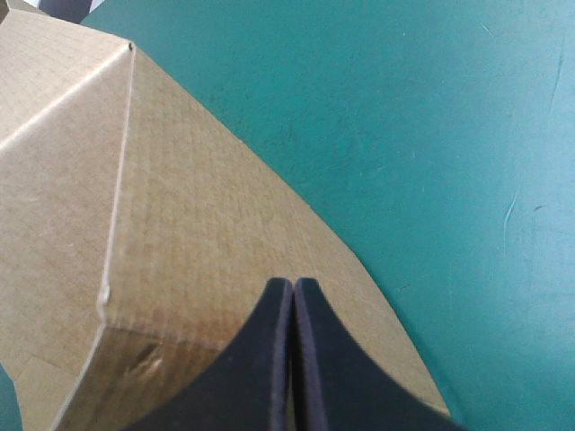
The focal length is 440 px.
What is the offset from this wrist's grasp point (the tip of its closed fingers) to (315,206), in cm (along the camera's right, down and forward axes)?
(2.0, -2.3, 19.4)

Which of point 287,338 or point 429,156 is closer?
point 287,338

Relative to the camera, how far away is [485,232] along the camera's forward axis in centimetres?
23.3

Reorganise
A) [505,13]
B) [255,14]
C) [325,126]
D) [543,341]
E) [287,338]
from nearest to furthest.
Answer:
1. [287,338]
2. [543,341]
3. [505,13]
4. [325,126]
5. [255,14]

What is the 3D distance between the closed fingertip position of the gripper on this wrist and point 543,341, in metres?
0.143

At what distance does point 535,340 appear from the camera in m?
0.204

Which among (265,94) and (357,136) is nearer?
(357,136)

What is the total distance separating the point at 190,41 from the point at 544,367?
48.1 cm

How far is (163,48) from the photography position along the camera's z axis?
1.898ft

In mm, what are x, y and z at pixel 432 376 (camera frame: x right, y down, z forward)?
(75, 93, 229)

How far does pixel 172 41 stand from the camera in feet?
1.856

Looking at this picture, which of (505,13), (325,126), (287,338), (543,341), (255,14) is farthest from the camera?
(255,14)

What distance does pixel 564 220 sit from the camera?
21.1cm

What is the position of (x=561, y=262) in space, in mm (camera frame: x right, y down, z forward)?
(127, 31, 206)

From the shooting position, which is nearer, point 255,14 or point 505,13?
point 505,13

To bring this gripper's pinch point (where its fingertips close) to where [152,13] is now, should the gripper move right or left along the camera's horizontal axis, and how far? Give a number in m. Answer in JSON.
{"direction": "left", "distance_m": 0.193}

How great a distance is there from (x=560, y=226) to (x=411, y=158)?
0.299ft

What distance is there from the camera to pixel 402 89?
0.978ft

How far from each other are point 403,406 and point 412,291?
7.51 inches

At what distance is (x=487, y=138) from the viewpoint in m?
0.249

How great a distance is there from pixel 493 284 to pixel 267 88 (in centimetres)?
25.6

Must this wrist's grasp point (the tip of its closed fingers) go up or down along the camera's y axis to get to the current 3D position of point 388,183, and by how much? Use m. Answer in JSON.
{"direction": "up", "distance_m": 0.039}

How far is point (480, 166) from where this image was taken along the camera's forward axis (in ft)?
0.808

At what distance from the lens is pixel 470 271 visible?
231 mm

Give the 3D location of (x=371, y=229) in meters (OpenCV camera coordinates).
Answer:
(0.053, 0.022, 0.278)

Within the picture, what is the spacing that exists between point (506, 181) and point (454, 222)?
0.034 meters

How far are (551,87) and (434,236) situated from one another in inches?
3.86
